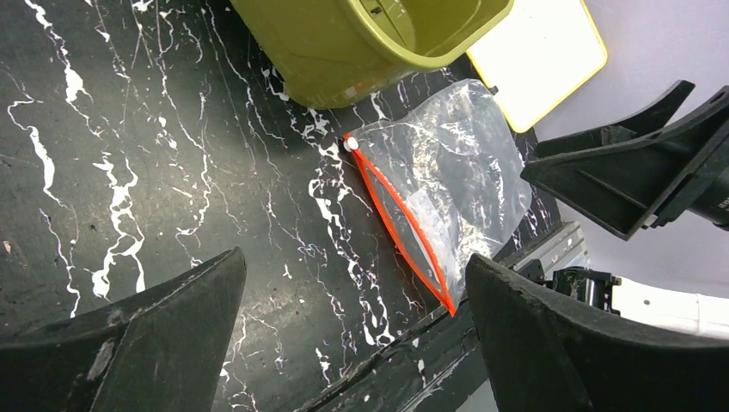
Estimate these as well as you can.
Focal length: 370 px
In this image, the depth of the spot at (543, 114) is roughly 64.7 centimetres.
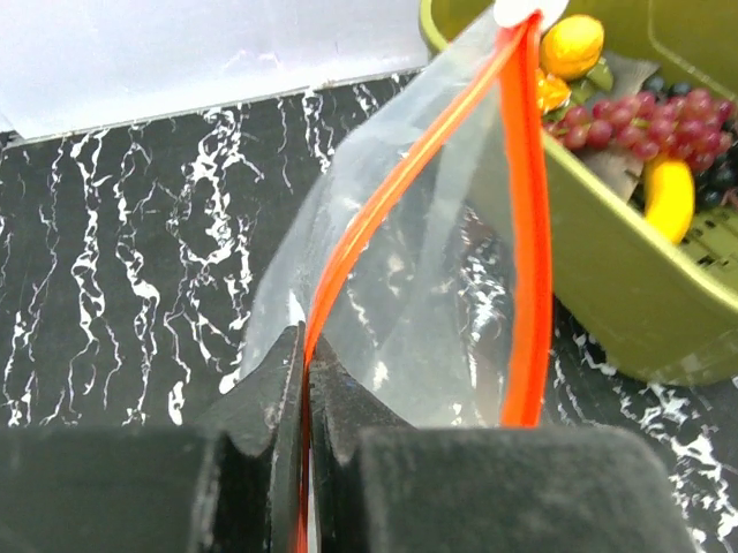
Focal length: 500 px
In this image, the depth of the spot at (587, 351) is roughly 44.3 centimetres.
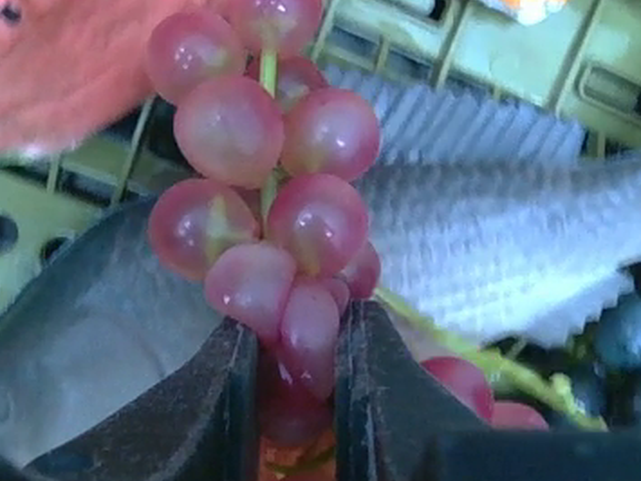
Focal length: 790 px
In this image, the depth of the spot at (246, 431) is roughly 9.9 centimetres.
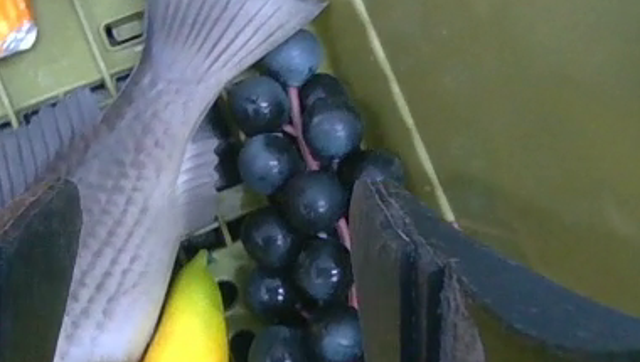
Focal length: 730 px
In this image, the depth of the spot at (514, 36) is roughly 15.4 centimetres.
